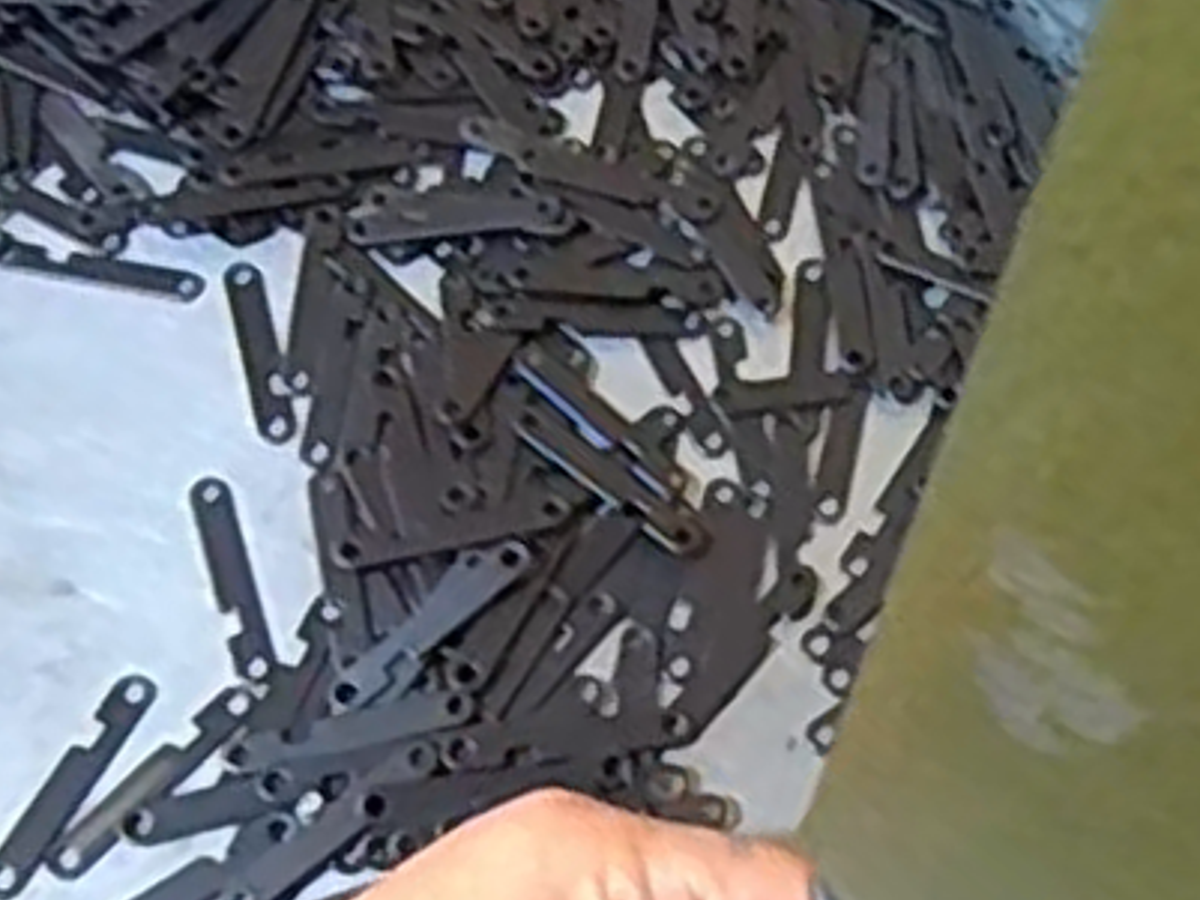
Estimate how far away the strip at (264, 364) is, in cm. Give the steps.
Endpoints: (242, 263), (281, 444)
Actual size ~ 4.4 cm
Apparent size = sqrt((281 - 242)**2 + (444 - 263)**2) = 185 px
Focal length ~ 1820 px
Distance = focal length * actual size / apparent size = 1820 * 4.4 / 185 = 43.3 cm
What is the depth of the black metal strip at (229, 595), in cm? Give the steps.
Endpoints: (205, 479), (261, 687)
Actual size ~ 4.7 cm
Apparent size = sqrt((261 - 205)**2 + (687 - 479)**2) = 215 px
Distance = focal length * actual size / apparent size = 1820 * 4.7 / 215 = 39.8 cm
